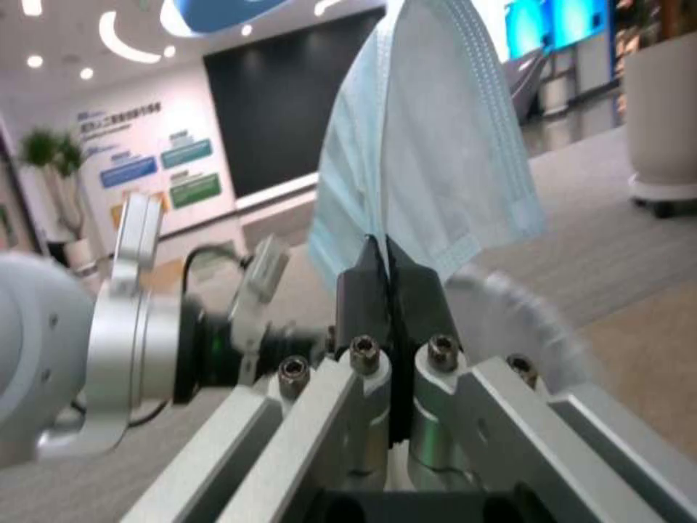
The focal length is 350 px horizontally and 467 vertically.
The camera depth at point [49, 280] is 0.23 m.
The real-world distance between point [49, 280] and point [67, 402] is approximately 0.06 m.
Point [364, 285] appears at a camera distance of 0.12 m.
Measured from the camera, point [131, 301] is 0.26 m away.
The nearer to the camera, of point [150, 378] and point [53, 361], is point [53, 361].
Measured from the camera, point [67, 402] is 0.23 m away.
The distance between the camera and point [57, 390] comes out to 0.22 m.
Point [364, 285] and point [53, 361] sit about 0.22 m from each other.
